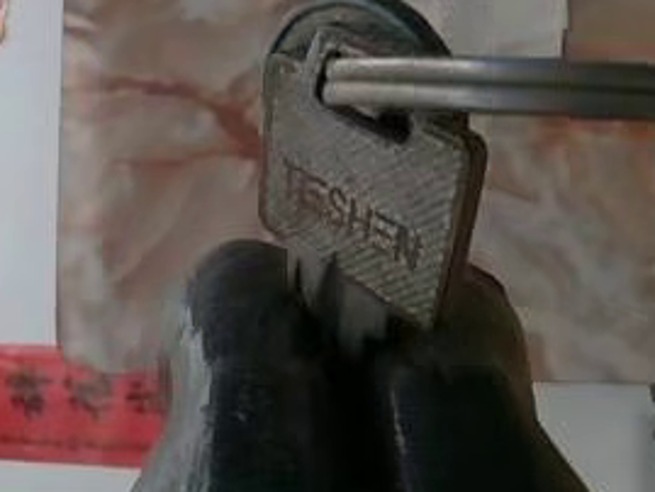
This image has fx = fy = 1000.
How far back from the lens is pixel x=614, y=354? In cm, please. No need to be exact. 45
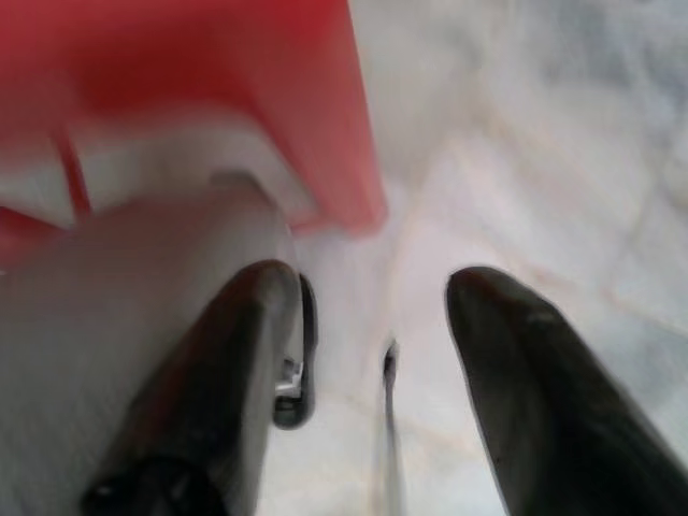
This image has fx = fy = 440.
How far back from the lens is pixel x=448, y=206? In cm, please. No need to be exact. 58
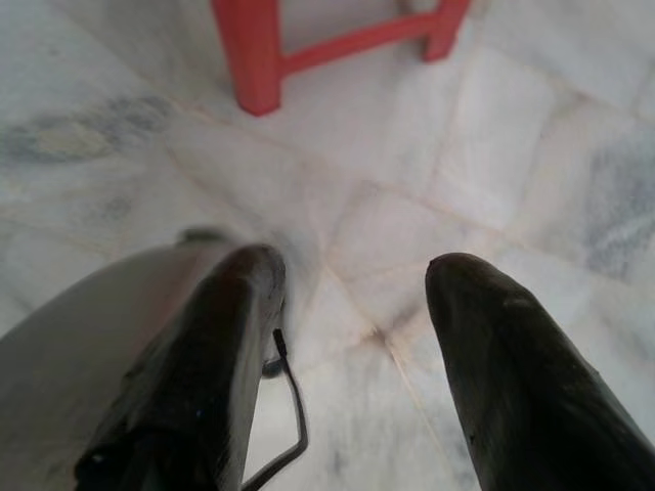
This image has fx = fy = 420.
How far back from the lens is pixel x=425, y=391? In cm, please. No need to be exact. 66
